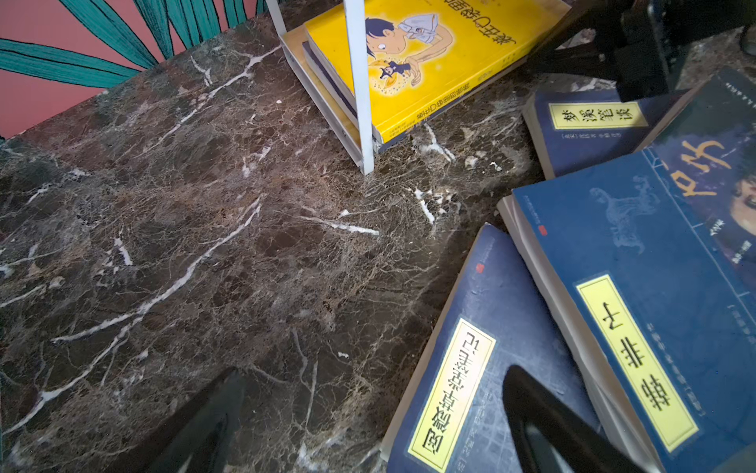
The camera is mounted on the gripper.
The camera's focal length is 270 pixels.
When the blue book located at (x=497, y=332) is dragged toward the photo's centre, which side of it trails, left or right? right
Measuring in pixels up from the bottom edge of the photo, is the yellow book located at (x=439, y=45) at a greater height than the blue book located at (x=497, y=332)? yes
Suppose a robot drags the blue book located at (x=497, y=332) a little to the left. Relative to the image, is that toward the centre or away from the centre? toward the centre
